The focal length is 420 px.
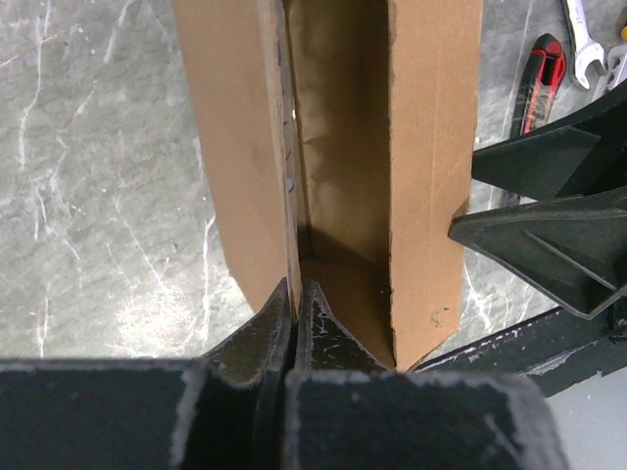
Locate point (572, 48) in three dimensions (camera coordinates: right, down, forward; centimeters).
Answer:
(26.4, -19.0, 42.4)

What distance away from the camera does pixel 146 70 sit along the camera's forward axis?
0.331 metres

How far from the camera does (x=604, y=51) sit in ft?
1.436

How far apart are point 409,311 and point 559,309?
0.386 metres

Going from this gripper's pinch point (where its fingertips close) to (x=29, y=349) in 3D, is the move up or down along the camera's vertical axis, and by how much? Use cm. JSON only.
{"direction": "down", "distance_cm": 7.8}

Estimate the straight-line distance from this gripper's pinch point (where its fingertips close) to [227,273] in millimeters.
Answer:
249

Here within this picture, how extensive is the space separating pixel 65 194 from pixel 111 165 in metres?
0.042

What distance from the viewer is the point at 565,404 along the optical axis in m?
0.542

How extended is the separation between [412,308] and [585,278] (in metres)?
0.086

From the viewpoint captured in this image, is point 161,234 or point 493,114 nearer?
point 161,234

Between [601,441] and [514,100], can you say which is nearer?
[514,100]

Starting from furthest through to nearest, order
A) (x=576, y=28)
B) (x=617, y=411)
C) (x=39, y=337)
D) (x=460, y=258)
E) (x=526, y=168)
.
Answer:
(x=617, y=411) → (x=576, y=28) → (x=39, y=337) → (x=526, y=168) → (x=460, y=258)

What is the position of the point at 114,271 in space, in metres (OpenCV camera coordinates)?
(-0.169, 0.031, 0.359)

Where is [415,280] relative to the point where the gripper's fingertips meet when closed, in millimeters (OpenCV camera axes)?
(55, 4, 62)

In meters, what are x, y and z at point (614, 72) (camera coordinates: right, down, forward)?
(0.312, -0.168, 0.429)

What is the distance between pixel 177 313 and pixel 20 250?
0.439 feet

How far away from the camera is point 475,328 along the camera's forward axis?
0.477 m

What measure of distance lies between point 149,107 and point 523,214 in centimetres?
28.4

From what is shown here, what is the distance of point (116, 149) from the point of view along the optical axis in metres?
0.338

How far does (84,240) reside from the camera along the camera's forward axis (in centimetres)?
34.7

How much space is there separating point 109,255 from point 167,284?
5.3 cm

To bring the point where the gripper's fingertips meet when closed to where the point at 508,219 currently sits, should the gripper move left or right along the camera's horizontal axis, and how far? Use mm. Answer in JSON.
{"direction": "right", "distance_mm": 99}

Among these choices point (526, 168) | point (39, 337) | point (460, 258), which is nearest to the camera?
point (460, 258)

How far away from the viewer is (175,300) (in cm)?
37.9

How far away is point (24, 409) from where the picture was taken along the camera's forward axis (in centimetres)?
3.2

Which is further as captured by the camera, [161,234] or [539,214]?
[161,234]

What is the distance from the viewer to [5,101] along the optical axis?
0.311 metres
